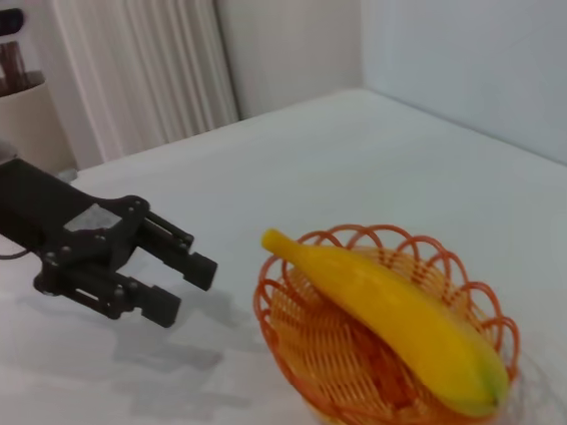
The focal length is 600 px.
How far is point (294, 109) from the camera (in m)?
0.77
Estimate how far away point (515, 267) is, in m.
0.41
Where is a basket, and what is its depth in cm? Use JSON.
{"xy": [347, 373], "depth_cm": 33.8}
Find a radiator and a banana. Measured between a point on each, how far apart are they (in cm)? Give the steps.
Radiator: at (148, 59), depth ≈ 115.3 cm
Banana: at (449, 356), depth ≈ 27.4 cm
Difference in the image plane ≈ 53.8 cm
Depth difference = 115.3 - 27.4 = 87.9 cm
Distance = √(difference in the image plane² + depth difference²) = √(53.8² + 87.9²) = 103.1 cm
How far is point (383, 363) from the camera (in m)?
0.34
